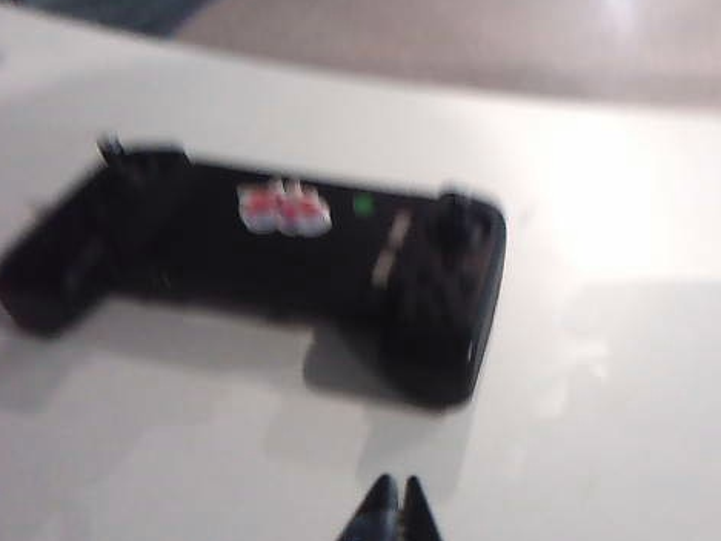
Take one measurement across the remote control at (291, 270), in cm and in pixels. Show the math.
Actual span ~ 22.1 cm
Opposite edges: (34, 223), (495, 309)
Span in the image = sqrt((495 - 34)**2 + (309 - 223)**2) = 469 px
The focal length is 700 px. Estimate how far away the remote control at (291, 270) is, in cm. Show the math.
Depth = focal length * actual span / span in the image = 700 * 22.1 / 469 = 33.0 cm
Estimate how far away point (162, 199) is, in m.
0.337
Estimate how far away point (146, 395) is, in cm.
30.1
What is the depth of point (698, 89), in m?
1.745
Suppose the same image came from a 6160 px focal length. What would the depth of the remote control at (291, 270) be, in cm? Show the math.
Depth = focal length * actual span / span in the image = 6160 * 22.1 / 469 = 290.3 cm
